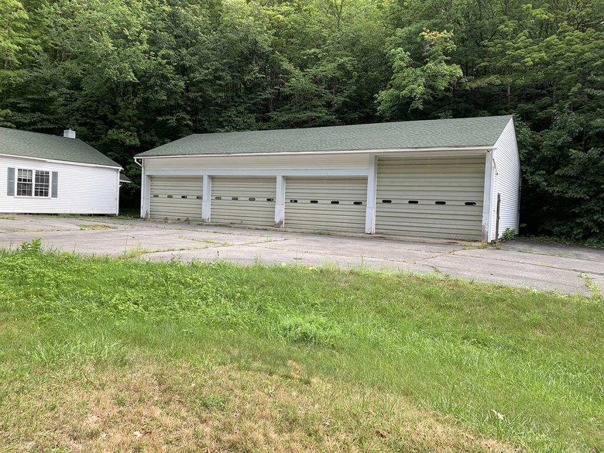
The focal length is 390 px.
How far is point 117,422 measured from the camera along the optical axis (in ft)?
7.45

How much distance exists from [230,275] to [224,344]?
2.29 m

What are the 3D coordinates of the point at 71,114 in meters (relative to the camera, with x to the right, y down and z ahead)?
(-15.72, -7.65, 26.89)

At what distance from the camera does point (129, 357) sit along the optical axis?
10.3 ft

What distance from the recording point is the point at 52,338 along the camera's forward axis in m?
3.44

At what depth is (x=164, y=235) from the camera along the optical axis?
1262 cm

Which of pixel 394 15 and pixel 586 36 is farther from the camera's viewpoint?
pixel 394 15

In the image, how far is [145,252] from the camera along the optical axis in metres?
8.47

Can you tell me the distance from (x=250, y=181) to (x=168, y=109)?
41.1 feet

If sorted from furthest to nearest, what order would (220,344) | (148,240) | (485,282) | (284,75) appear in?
(284,75) > (148,240) > (485,282) > (220,344)

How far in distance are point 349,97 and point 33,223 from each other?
61.8ft

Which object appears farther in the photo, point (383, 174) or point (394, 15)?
point (394, 15)

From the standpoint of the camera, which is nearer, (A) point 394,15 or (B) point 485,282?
(B) point 485,282

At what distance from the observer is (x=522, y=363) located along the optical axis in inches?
139

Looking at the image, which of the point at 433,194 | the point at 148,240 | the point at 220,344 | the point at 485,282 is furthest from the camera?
the point at 433,194

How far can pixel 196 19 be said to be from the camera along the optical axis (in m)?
25.8

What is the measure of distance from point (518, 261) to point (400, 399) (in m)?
7.89

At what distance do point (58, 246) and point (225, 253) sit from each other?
377 centimetres

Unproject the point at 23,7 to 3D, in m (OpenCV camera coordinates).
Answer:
(-19.48, -15.35, 27.66)

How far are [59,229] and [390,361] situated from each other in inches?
519

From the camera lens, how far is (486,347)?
3.91 metres

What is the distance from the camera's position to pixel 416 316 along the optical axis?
457 centimetres

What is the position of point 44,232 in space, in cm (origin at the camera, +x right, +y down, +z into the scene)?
(-776, 19, 1190)
